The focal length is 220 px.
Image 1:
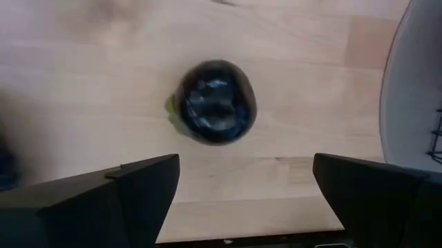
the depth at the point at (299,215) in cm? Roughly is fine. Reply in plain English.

Relative to the camera, the point at (299,215) sits at a depth of 25cm.

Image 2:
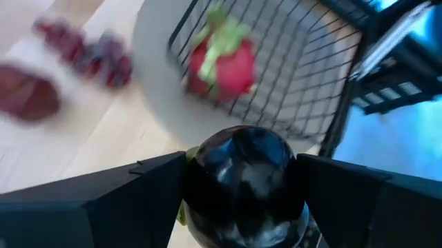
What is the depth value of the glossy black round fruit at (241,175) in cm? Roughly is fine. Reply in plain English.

Seen from the camera, the glossy black round fruit at (241,175) lies at a depth of 9cm.

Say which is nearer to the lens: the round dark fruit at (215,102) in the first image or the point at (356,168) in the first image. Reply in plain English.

Between the round dark fruit at (215,102) in the first image and the point at (356,168) in the first image, the one closer to the camera is the point at (356,168) in the first image.

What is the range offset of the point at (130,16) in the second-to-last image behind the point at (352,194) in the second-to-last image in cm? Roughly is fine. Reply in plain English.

The depth of the point at (130,16) in the second-to-last image exceeds that of the point at (352,194) in the second-to-last image by 9cm.

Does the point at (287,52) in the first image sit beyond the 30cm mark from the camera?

Nope

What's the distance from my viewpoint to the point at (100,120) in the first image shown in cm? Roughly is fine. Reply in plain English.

The point at (100,120) in the first image shown appears at a camera distance of 18cm.

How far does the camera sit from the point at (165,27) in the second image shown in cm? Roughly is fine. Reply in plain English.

The estimated depth of the point at (165,27) in the second image shown from the camera is 35cm.

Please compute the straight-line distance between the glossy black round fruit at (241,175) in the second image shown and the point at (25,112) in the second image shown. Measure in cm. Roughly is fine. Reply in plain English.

The distance separating the glossy black round fruit at (241,175) in the second image shown and the point at (25,112) in the second image shown is roughly 24cm.

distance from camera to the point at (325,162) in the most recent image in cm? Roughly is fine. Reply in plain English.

The distance between the lens and the point at (325,162) in the most recent image is 9cm.

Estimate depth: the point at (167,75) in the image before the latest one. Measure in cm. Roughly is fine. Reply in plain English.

The camera is separated from the point at (167,75) in the image before the latest one by 18cm.

